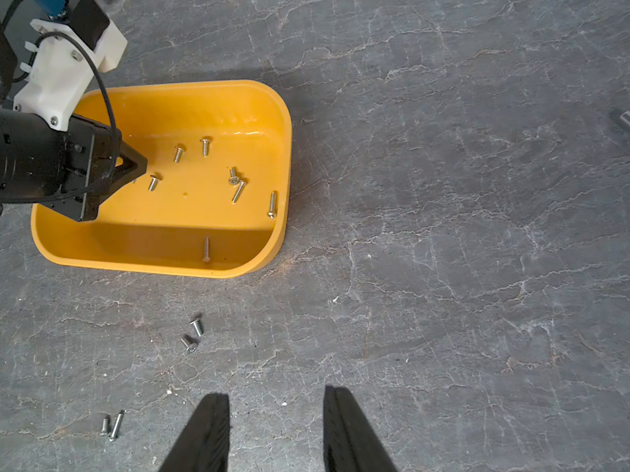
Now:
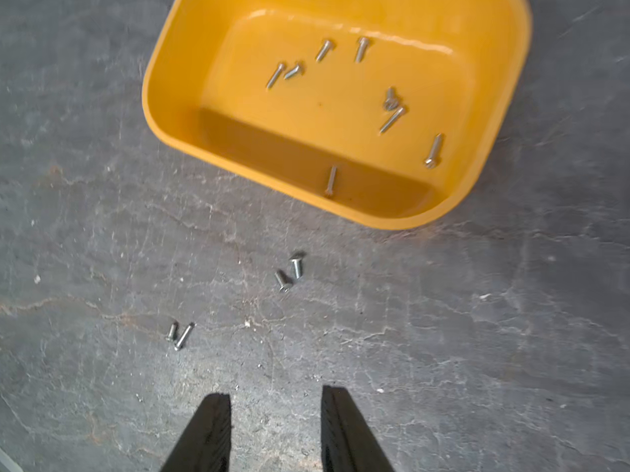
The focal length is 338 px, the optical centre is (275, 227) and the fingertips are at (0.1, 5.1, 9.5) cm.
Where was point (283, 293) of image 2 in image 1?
[192, 354]
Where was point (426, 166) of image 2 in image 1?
[270, 217]
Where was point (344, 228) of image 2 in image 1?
[226, 283]
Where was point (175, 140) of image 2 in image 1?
[71, 260]
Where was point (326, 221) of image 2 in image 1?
[211, 282]
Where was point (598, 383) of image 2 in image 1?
[422, 334]
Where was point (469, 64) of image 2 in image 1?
[277, 138]
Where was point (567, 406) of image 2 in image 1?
[409, 359]
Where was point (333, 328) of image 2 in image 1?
[237, 367]
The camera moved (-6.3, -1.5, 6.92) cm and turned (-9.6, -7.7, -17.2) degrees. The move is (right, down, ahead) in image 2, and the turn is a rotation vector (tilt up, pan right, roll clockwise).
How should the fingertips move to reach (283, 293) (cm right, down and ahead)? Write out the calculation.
In image 1: (192, 354)
Lens distortion: small
Corrected for the turn = (192, 354) rotated by (9.6, 7.7, 17.2) degrees = (218, 270)
Shift in x = 218 - 283 = -65 px
Pixels from centre = 218 - 275 = -57 px
Depth = (focal length * move right - pixels from centre * move ahead) / shift = (338 * (-6.3) - (-57) * 6.92) / (-65) = (-2129.4 - (-394.44)) / (-65) = -1734.96 / (-65) = 26.7 cm
Right of the camera ~ 0.6 cm
Down from the camera ~ 4.9 cm
From the fingertips = (right, down, depth) - fingertips = (0.6, 4.9, 26.7) - (0.1, 5.1, 9.5) = (0.5, -0.2, 17.2) cm
Between the fingers? no
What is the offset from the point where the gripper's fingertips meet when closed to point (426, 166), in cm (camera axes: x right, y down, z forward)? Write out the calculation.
In image 1: (270, 217)
Lens distortion: small
Corrected for the turn = (270, 217) rotated by (9.6, 7.7, 17.2) degrees = (327, 166)
Shift in x = 327 - 426 = -99 px
Pixels from centre = 327 - 275 = 52 px
Depth = (focal length * move right - pixels from centre * move ahead) / shift = (338 * (-6.3) - 52 * 6.92) / (-99) = (-2129.4 - 359.84) / (-99) = -2489.24 / (-99) = 25.1 cm
Right of the camera ~ 11.3 cm
Down from the camera ~ -4.2 cm
From the fingertips = (right, down, depth) - fingertips = (11.3, -4.2, 25.1) - (0.1, 5.1, 9.5) = (11.2, -9.3, 15.6) cm
Between the fingers? no
